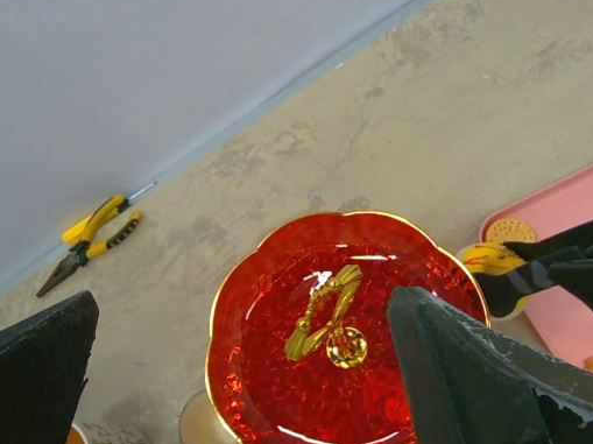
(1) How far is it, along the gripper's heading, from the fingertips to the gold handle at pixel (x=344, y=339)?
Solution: 6 centimetres more.
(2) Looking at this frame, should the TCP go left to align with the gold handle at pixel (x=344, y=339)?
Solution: no
